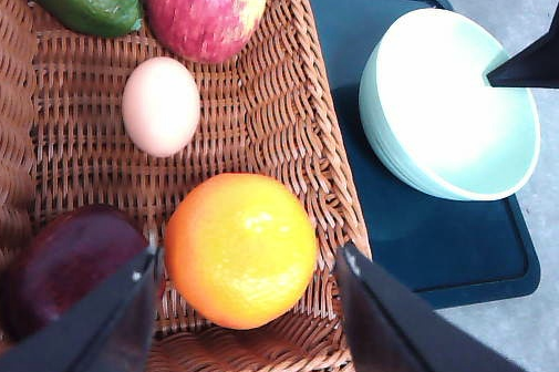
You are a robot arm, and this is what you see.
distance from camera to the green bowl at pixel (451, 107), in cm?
It's 39.6 cm away.
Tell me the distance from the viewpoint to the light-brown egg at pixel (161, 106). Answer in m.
Roughly 0.270 m from the viewpoint.
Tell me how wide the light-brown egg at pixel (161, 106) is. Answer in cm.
It measures about 4.2 cm.
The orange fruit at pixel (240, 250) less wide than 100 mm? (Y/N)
Y
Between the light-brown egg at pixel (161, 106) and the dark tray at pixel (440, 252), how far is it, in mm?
The distance is about 224 mm.
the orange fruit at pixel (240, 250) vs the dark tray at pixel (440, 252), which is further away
The dark tray, it's more distant.
